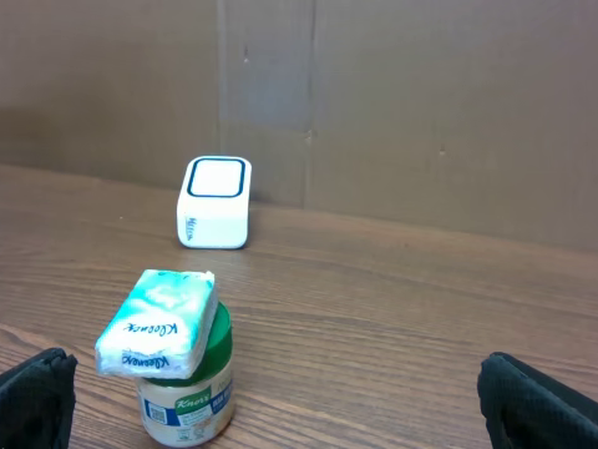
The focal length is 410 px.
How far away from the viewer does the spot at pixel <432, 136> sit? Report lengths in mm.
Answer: 567
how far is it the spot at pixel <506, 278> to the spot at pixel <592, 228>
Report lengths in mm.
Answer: 174
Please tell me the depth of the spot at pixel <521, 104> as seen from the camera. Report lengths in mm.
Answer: 522
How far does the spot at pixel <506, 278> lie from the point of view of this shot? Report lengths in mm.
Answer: 495
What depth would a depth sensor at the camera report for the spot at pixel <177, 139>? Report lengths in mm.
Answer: 680
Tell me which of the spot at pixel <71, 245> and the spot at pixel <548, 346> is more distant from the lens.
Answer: spot at pixel <71, 245>
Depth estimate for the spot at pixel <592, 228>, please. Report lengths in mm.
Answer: 560
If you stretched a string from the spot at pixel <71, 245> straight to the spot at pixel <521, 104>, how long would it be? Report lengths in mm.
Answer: 607
